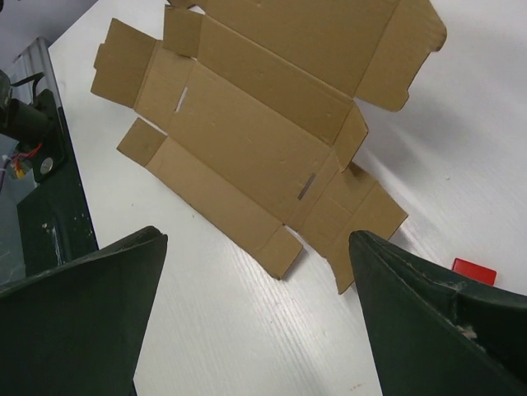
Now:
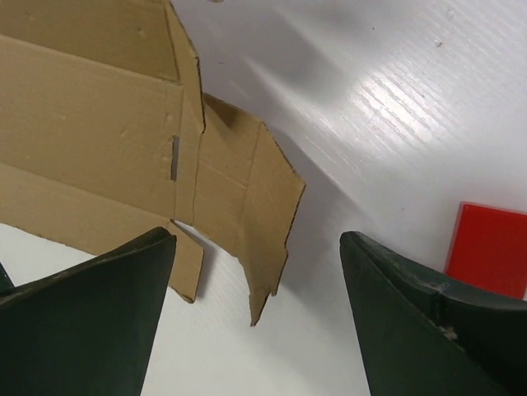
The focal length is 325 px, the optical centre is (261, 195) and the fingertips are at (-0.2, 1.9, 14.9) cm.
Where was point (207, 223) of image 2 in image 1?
[310, 232]
